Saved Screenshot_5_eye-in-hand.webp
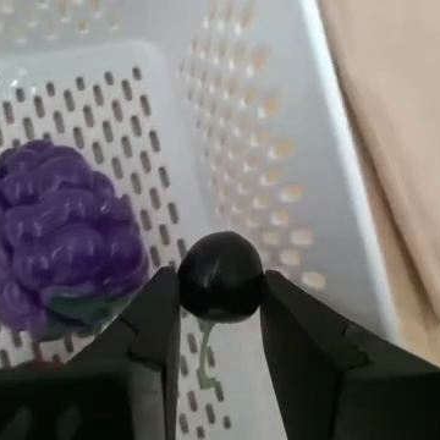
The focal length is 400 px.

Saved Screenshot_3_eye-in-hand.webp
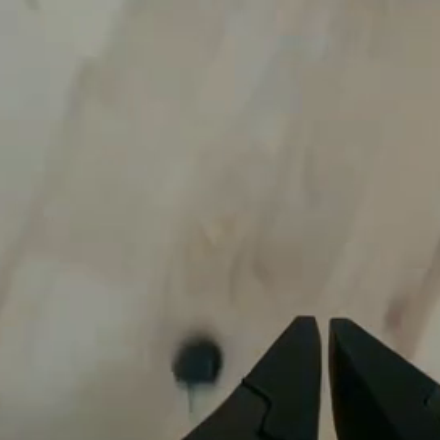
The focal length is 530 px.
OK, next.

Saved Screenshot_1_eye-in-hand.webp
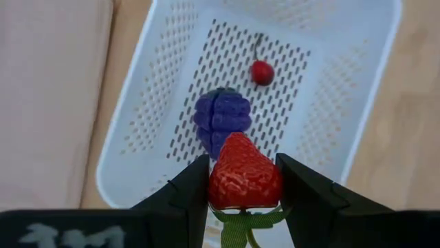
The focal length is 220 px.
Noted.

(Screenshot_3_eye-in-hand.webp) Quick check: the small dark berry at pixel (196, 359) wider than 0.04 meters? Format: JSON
{"answer": false}

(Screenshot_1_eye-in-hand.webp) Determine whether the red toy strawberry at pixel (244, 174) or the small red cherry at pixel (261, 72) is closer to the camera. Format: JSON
{"answer": "red toy strawberry"}

